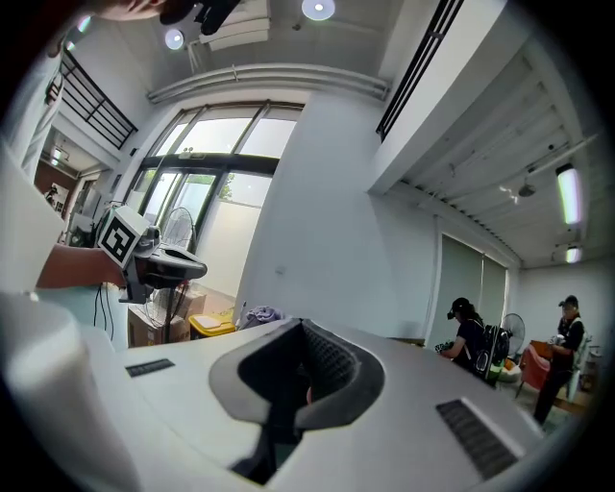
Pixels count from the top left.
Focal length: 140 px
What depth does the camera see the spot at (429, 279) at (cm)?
approximately 150.1 centimeters
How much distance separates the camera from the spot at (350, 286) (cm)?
approximately 143.9 centimeters
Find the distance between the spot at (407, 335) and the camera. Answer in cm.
approximately 138.6 centimeters
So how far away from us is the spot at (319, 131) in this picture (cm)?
approximately 172.3 centimeters
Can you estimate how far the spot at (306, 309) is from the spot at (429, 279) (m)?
approximately 1.575 meters
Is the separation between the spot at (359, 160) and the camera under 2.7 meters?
yes
